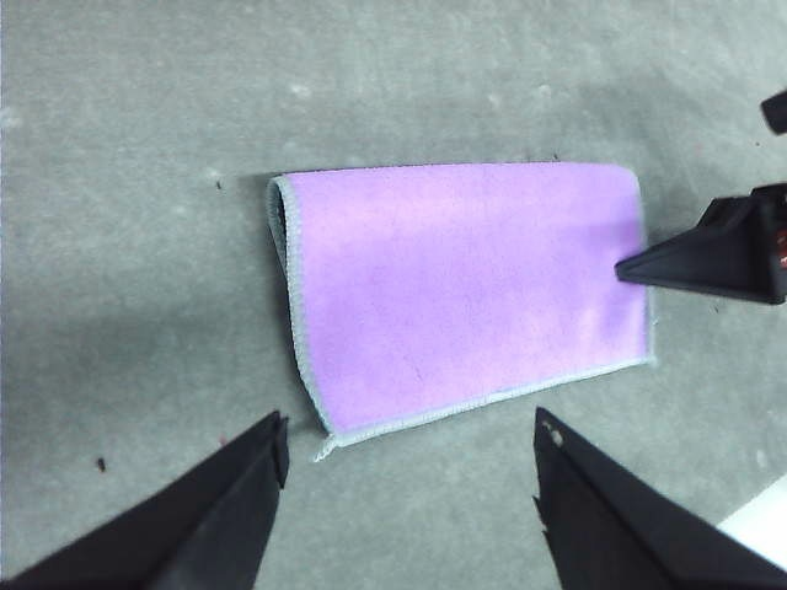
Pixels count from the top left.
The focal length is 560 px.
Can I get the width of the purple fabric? About 126 mm
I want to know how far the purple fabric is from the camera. About 293 mm
